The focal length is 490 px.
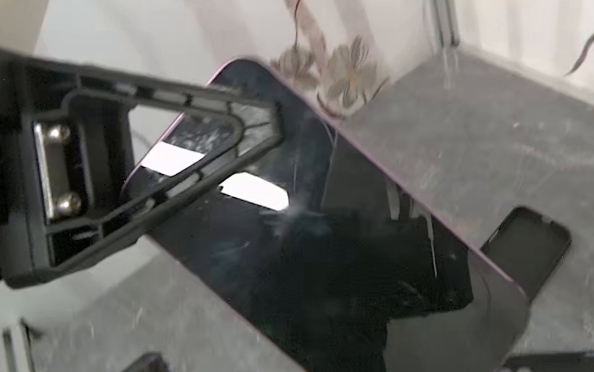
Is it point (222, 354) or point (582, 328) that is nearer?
point (582, 328)

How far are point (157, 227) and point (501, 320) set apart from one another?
0.418 feet

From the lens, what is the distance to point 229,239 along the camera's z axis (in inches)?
7.57

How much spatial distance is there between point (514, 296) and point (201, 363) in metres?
0.461

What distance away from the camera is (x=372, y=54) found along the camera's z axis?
2.669ft

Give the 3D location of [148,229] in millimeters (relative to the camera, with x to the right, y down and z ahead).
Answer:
(-47, 12, 187)

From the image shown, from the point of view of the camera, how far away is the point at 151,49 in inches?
25.39

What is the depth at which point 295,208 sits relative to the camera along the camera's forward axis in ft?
0.621

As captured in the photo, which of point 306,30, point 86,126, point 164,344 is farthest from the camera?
point 306,30

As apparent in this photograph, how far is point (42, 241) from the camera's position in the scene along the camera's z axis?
0.176 m

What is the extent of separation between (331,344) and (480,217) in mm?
431

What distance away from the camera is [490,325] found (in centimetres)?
18.2

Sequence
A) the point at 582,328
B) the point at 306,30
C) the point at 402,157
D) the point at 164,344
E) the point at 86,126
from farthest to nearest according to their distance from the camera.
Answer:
the point at 306,30 > the point at 402,157 > the point at 164,344 > the point at 582,328 > the point at 86,126

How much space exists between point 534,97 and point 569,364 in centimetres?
37.4

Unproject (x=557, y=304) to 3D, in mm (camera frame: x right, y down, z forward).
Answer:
(259, 112, 468)

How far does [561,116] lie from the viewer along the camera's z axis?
2.035 feet

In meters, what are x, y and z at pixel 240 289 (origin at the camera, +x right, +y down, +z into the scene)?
(-0.017, 0.033, 0.193)

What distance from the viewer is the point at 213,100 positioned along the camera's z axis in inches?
7.22

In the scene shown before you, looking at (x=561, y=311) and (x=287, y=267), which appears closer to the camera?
(x=287, y=267)

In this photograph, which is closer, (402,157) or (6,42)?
(6,42)

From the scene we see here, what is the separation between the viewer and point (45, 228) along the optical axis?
0.175m

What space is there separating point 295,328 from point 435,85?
64.4 centimetres

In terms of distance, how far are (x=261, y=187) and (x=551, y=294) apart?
1.335 ft
